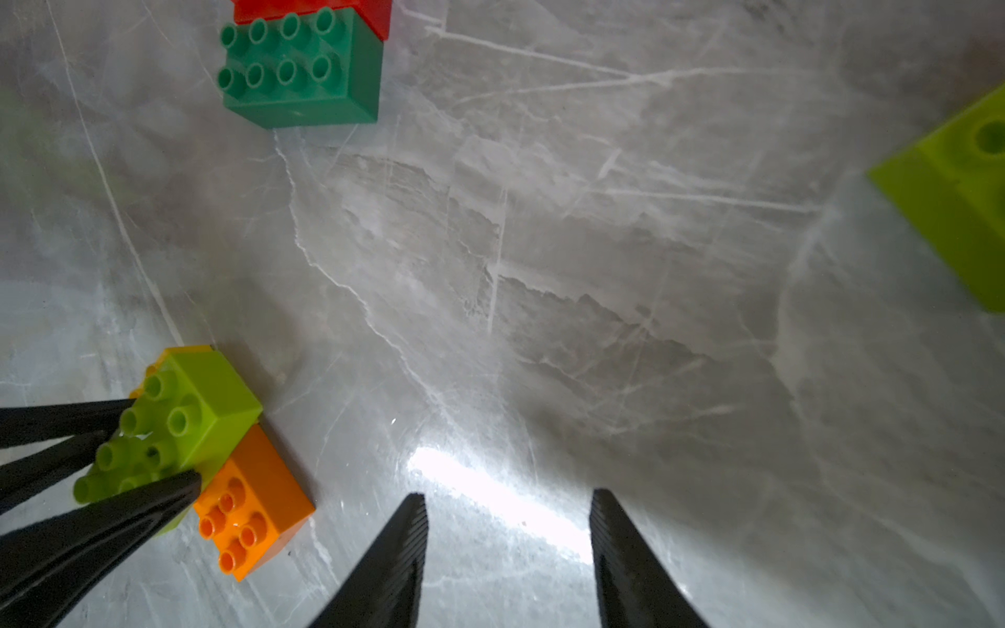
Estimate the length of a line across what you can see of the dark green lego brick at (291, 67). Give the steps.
True span ~ 6.8 cm
Edge pixels: (219, 72), (381, 63)
Span in the image = sqrt((381 - 219)**2 + (72 - 63)**2) = 162 px
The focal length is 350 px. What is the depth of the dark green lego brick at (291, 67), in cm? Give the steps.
Depth = focal length * true span / span in the image = 350 * 6.8 / 162 = 14.7 cm
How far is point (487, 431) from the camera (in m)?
0.14
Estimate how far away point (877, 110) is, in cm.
10.3
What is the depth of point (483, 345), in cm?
13.7
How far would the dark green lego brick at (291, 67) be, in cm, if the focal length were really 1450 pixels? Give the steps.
Depth = focal length * true span / span in the image = 1450 * 6.8 / 162 = 60.9 cm
